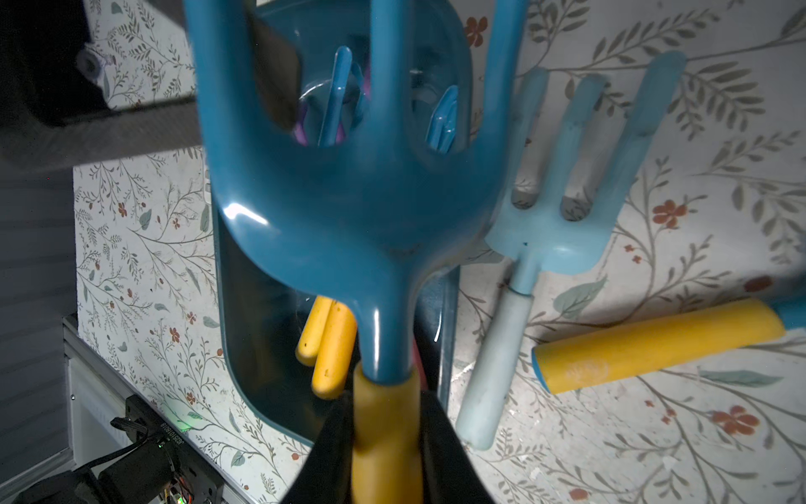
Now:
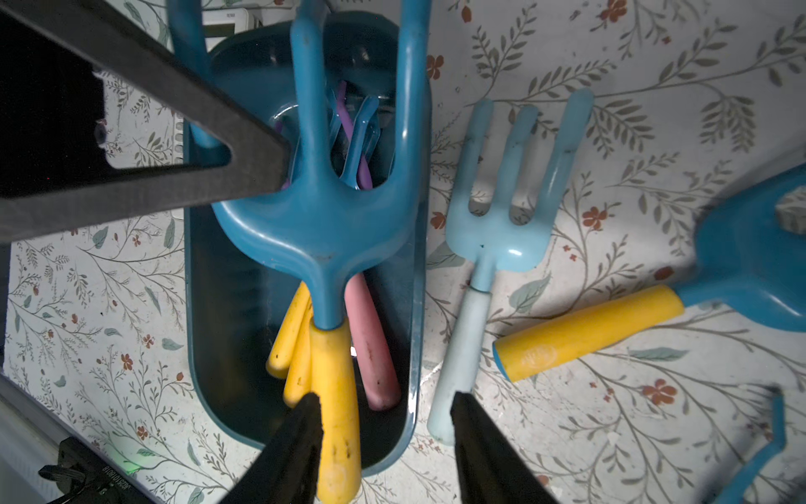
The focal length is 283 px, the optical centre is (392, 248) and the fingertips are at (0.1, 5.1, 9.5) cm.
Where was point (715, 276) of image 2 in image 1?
out of view
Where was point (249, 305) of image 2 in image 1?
[279, 292]
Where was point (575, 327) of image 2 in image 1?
[635, 341]
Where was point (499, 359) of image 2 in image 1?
[539, 368]
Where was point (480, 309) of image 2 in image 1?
[519, 313]
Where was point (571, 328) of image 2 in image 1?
[630, 342]
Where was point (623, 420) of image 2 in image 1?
[684, 446]
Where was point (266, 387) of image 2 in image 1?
[297, 372]
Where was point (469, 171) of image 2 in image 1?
[514, 157]
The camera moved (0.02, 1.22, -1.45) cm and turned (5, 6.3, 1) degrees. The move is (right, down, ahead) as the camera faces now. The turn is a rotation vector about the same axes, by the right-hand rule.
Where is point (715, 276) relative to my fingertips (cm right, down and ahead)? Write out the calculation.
In image 1: out of view, so can't triangulate
Depth ≈ 15.2 cm
Right of the camera = (x - centre x) * depth / focal length = (715 - 392) * 15.2 / 283 = 17.3 cm
Down from the camera = (y - centre y) * depth / focal length = (276 - 248) * 15.2 / 283 = 1.5 cm
Offset = (right, down, depth) - fingertips = (17.3, 1.5, 15.2) - (0.1, 5.1, 9.5) = (17.2, -3.6, 5.7) cm
If I closed now, would that point be between the fingertips? no
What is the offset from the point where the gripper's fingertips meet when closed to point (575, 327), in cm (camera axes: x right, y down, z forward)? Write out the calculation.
In image 1: (635, 341)
Lens distortion: small
Without the rotation = (635, 341) rotated by (-5, -6.3, -1) degrees = (593, 356)
Parallax in y = 356 - 327 = 29 px
Pixels from centre = 356 - 248 = 108 px
Depth = (focal length * move down - pixels from centre * move ahead) / parallax = (283 * 1.22 - 108 * (-1.45)) / 29 = (345.26 - (-156.6)) / 29 = 501.86 / 29 = 17.3 cm
Right of the camera ≈ 11.2 cm
Down from the camera ≈ 4.5 cm
Offset = (right, down, depth) - fingertips = (11.2, 4.5, 17.3) - (0.1, 5.1, 9.5) = (11.1, -0.6, 7.8) cm
If I closed now, would that point be between the fingertips? no
